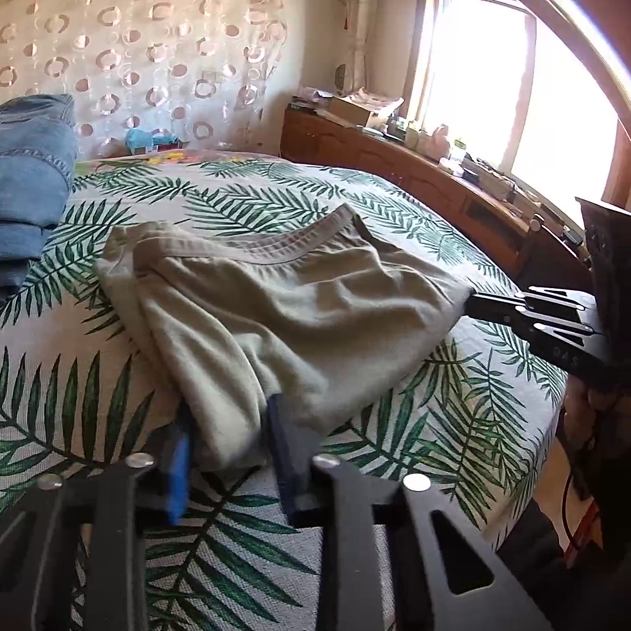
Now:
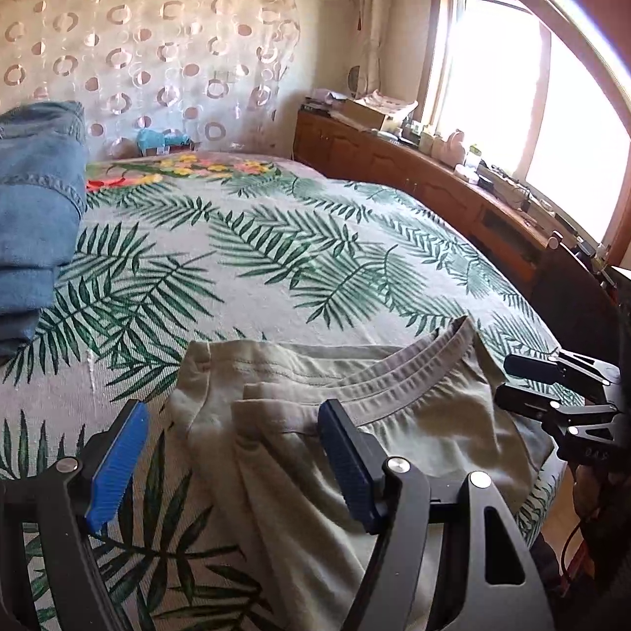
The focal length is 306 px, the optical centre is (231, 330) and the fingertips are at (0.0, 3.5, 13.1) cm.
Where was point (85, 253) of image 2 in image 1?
[72, 224]
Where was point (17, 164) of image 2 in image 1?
[14, 140]
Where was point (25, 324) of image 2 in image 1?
[15, 272]
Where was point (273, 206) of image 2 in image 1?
[247, 184]
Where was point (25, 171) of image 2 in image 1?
[21, 146]
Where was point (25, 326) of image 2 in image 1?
[15, 274]
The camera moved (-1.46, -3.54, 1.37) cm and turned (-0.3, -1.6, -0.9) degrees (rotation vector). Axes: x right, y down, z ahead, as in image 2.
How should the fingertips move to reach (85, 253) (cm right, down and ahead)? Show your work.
Match in image 1: (72, 224)
Lens distortion: too large to triangulate
Estimated depth ≈ 22.3 cm
Right of the camera ≈ -11.9 cm
Down from the camera ≈ -6.3 cm
Offset = (right, down, depth) - fingertips = (-11.9, -6.3, 22.3) - (0.0, 3.5, 13.1) = (-11.9, -9.8, 9.2) cm
Would closing now pinch that exact spot? no
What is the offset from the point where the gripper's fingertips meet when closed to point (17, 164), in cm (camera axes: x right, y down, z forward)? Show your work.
Match in image 1: (14, 140)
Lens distortion: too large to triangulate
Estimated depth ≈ 14.2 cm
Right of the camera ≈ -14.2 cm
Down from the camera ≈ -11.0 cm
Offset = (right, down, depth) - fingertips = (-14.2, -11.0, 14.2) - (0.0, 3.5, 13.1) = (-14.2, -14.5, 1.1) cm
Would closing now pinch that exact spot? no
